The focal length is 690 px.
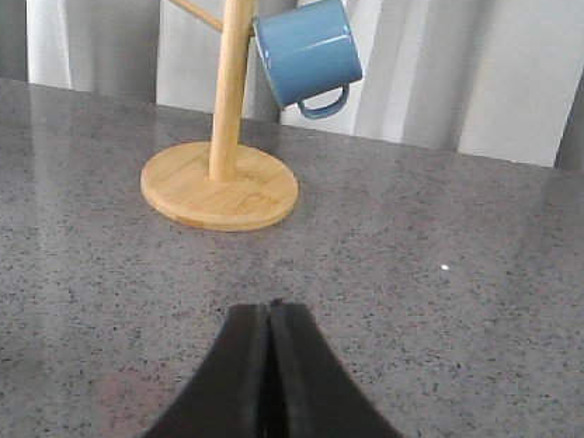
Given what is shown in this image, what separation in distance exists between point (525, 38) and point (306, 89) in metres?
0.248

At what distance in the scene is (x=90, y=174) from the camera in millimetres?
568

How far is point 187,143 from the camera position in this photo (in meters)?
0.610

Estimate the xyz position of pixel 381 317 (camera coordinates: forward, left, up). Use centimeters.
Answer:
(46.4, -5.9, -6.6)

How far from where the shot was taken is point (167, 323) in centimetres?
43.0

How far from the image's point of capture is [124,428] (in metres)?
0.360

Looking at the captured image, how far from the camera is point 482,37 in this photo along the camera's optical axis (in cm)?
64.4

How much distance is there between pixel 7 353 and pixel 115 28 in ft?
1.362

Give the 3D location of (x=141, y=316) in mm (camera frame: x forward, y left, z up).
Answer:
(433, 95, -61)

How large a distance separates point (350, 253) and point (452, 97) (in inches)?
9.78

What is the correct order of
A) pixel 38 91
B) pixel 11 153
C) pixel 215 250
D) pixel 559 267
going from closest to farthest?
pixel 215 250 → pixel 559 267 → pixel 11 153 → pixel 38 91

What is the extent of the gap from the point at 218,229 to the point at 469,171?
0.272 m

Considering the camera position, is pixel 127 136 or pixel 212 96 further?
pixel 212 96

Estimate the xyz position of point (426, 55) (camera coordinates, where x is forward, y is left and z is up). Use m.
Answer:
(0.654, -0.128, 0.156)

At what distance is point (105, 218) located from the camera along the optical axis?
0.518m

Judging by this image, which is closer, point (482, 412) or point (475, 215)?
point (482, 412)

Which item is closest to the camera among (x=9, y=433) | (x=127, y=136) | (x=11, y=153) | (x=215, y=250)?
(x=9, y=433)

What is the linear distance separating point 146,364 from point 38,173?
23.4 centimetres

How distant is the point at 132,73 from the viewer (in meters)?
0.723

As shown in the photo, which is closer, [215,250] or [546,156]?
[215,250]

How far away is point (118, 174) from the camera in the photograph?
57.4 cm

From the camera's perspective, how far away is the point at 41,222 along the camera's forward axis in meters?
0.502

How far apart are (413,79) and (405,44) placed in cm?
3.6
